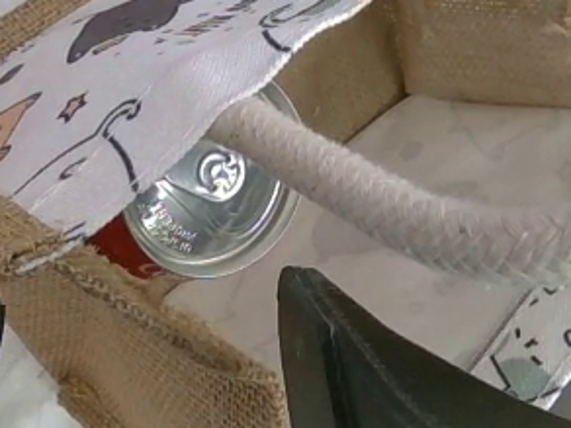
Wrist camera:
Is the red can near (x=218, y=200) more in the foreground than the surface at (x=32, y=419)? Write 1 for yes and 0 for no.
1

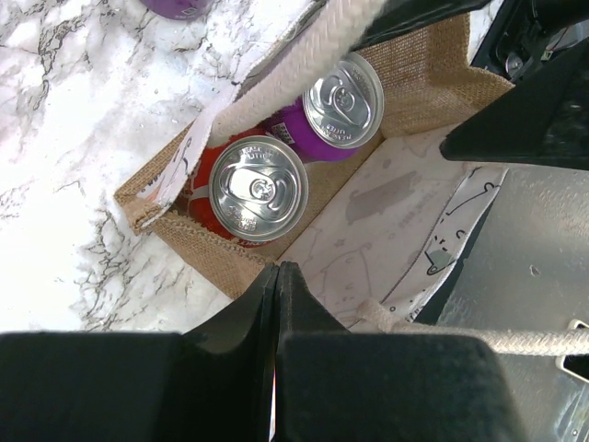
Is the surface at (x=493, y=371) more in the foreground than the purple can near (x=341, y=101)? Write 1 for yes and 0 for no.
1

